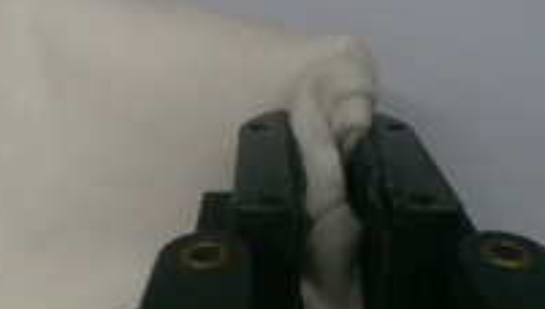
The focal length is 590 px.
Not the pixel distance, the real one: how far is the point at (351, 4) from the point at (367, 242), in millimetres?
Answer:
77 mm.
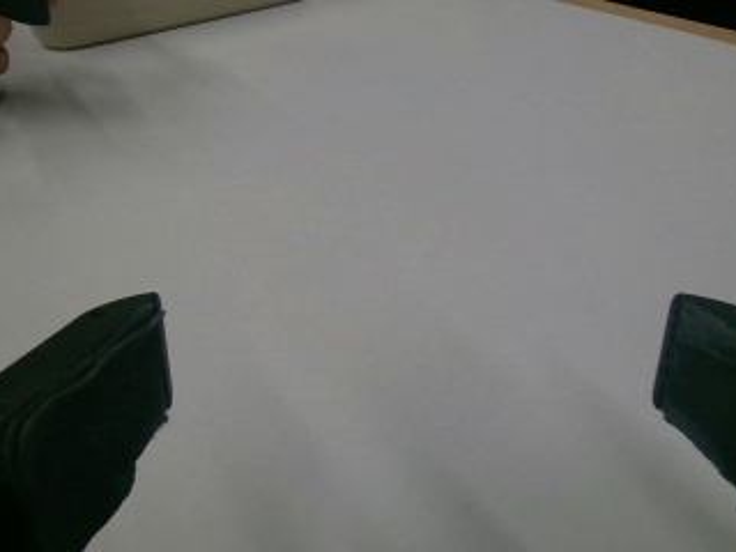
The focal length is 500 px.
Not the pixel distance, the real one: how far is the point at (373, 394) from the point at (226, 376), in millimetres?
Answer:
46 mm.
